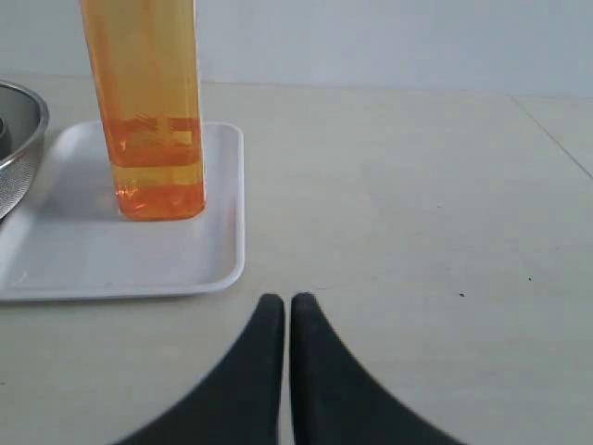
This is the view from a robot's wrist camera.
Between the tray located at (121, 255) and the surface at (86, 137), the one that lies farther from the camera is the surface at (86, 137).
The estimated depth of the surface at (345, 59) from the camera is 64.0 cm.
Depth comparison of the surface at (29, 52) and the surface at (71, 298): the farther is the surface at (29, 52).
From the viewpoint of this photo, the surface at (432, 192) is 46.8 cm away.
The camera sees the surface at (195, 56) at a depth of 32.2 cm.
